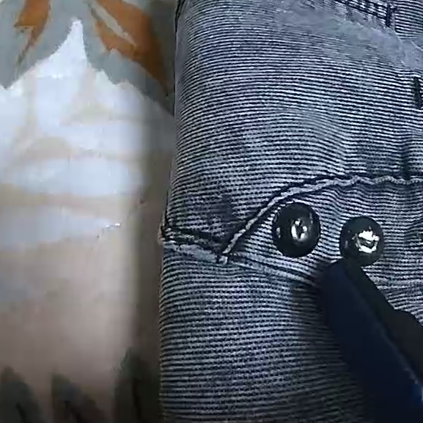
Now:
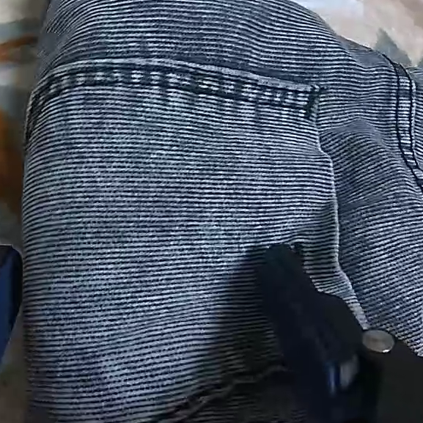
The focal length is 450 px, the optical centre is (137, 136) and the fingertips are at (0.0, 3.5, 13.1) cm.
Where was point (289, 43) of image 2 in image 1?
out of view
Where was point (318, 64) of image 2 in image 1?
out of view
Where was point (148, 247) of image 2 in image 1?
[277, 60]
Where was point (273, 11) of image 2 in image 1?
out of view
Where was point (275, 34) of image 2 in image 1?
out of view
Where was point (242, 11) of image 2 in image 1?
out of view
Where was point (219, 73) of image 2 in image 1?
out of view
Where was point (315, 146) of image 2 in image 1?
[393, 40]
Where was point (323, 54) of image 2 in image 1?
out of view
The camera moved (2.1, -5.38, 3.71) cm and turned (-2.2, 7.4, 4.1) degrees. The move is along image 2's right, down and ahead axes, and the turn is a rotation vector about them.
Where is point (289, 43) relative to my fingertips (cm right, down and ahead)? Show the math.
Match in image 1: out of view, so can't triangulate
Depth by eye ≈ 13.3 cm
Right of the camera ≈ 4.8 cm
Down from the camera ≈ -2.9 cm
Offset = (right, down, depth) − fingertips = (4.8, -2.9, 13.3) − (0.0, 3.5, 13.1) = (4.8, -6.4, 0.2) cm
Between the fingers? no
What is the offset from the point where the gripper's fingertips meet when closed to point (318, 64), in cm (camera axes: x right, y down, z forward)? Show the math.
Match in image 1: out of view, so can't triangulate
Depth by eye ≈ 13.5 cm
Right of the camera ≈ 5.8 cm
Down from the camera ≈ -2.3 cm
Offset = (right, down, depth) − fingertips = (5.8, -2.3, 13.5) − (0.0, 3.5, 13.1) = (5.8, -5.8, 0.4) cm
Between the fingers? no
